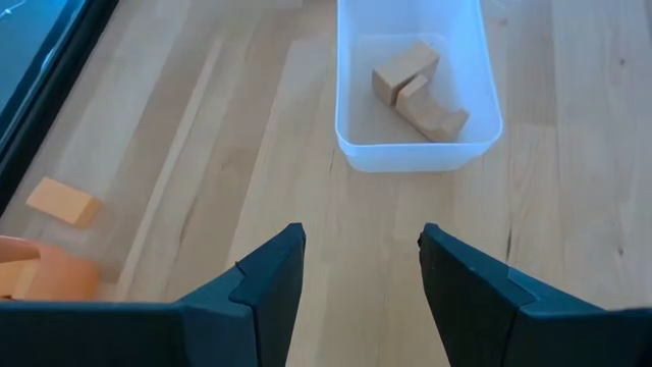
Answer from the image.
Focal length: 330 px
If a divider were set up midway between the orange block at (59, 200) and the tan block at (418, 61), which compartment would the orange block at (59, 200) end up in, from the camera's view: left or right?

Left.

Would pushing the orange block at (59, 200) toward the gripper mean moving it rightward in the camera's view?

Yes.

